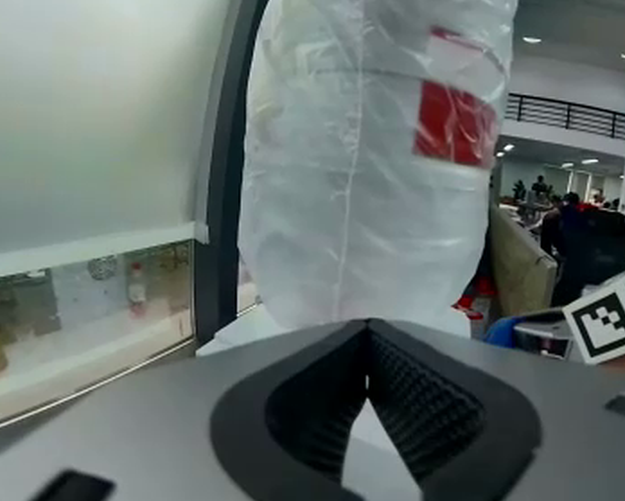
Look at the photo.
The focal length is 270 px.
The estimated distance from the surface at column 211, row 200 to the surface at column 329, row 356 is 71.8 cm.
The camera sees the surface at column 329, row 356 at a depth of 8.9 cm.
The estimated distance from the surface at column 347, row 431 to the surface at column 457, row 90 is 20.9 cm.
Between the surface at column 347, row 431 and the surface at column 457, row 90, the one that lies farther from the camera is the surface at column 457, row 90.
